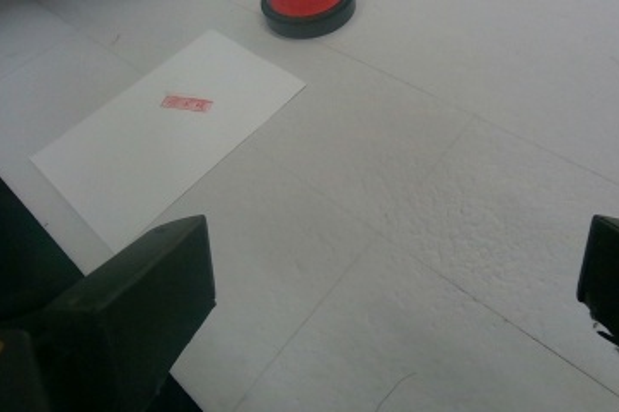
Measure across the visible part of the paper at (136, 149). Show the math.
True size ≈ 14.7 cm
Endpoints: (73, 207), (247, 51)
Size in pixels = sqrt((247 - 73)^2 + (207 - 51)^2) = 234 px
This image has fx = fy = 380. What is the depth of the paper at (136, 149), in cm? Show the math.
Distance = focal length * true size / size in pixels = 380 * 14.7 / 234 = 23.9 cm
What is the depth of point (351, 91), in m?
0.233
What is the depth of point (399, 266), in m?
0.176
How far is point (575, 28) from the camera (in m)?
0.241
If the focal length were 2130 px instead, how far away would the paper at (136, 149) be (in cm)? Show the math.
Distance = focal length * true size / size in pixels = 2130 * 14.7 / 234 = 133.8 cm
